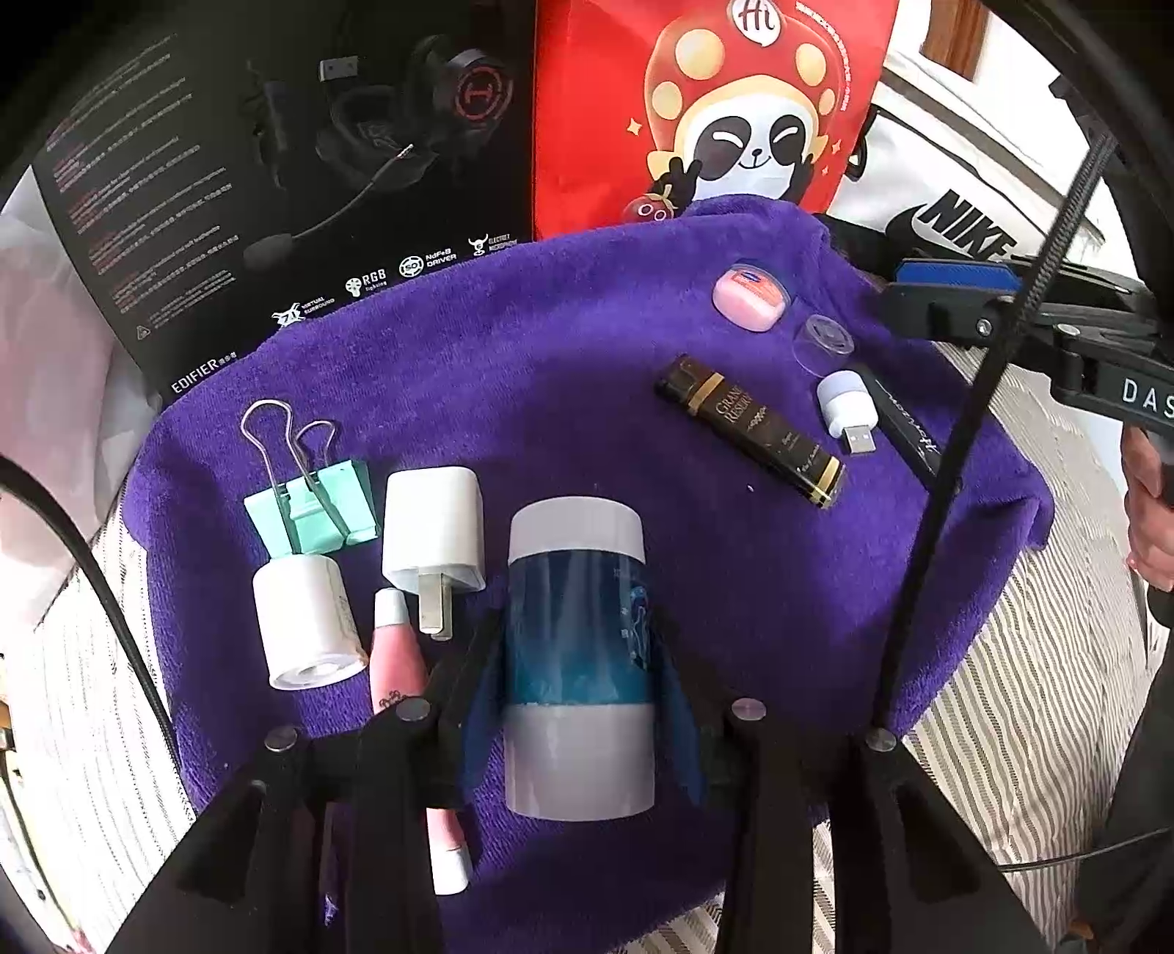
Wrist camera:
Sorting the image centre and the pink tube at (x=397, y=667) by x ascending, which comes first, the centre or the object? -> the object
From the camera's viewpoint, would 'go right of the small white cylinder at (x=303, y=610)' be a good hint for finding the blue-white jar? -> yes
If you read the photo like a line of Hebrew text, does the pink tube come after or before the middle? -> after
Leave the rightmost of the two items and take the other. Which one gets taken, the small white cylinder at (x=303, y=610) or the blue-white jar? -> the small white cylinder
